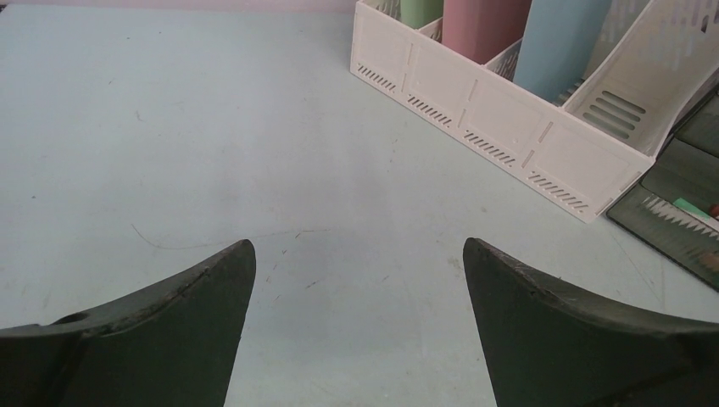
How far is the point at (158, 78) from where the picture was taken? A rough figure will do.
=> Its depth is about 42 cm.
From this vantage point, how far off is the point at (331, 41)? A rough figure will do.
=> Approximately 50 cm.
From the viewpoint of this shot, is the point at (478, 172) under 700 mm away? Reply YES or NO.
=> YES
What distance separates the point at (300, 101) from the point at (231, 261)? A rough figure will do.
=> Around 33 cm, point to point.
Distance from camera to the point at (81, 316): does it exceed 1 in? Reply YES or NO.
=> YES
